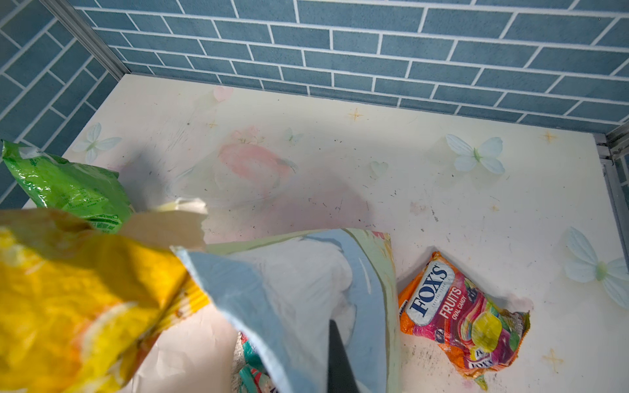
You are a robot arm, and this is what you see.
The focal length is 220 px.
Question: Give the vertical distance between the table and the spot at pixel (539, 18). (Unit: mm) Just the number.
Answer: 168

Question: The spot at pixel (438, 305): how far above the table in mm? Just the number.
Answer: 50

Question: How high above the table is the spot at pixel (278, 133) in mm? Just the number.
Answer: 0

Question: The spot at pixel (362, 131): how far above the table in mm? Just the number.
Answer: 0

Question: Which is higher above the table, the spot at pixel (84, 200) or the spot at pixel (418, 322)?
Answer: spot at pixel (84, 200)

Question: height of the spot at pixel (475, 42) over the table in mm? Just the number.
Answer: 128

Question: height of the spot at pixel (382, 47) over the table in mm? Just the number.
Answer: 106

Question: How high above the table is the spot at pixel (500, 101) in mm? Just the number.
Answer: 25

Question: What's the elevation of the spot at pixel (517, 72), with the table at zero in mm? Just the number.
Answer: 86

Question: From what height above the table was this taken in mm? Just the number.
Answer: 385

